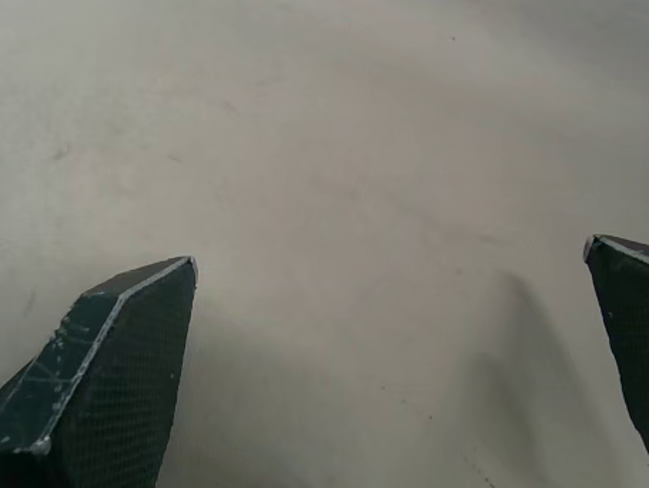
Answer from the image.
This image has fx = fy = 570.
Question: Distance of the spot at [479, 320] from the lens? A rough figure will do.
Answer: approximately 0.11 meters

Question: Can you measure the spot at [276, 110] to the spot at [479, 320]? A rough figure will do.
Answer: approximately 0.07 meters

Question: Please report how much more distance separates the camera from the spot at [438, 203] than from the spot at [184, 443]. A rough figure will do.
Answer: approximately 0.04 meters

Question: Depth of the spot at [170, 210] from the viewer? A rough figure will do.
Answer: approximately 0.12 meters

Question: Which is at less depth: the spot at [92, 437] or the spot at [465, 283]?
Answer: the spot at [92, 437]

